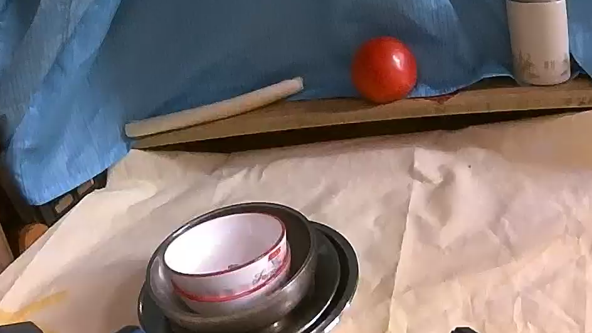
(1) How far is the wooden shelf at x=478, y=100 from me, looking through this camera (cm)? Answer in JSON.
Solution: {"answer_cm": 43.4}
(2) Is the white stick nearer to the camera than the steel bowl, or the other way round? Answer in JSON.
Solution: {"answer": "steel bowl"}
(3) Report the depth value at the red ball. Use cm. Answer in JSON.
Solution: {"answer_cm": 45.3}
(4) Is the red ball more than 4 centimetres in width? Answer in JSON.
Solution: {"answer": true}
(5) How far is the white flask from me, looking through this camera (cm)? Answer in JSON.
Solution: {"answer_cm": 39.5}
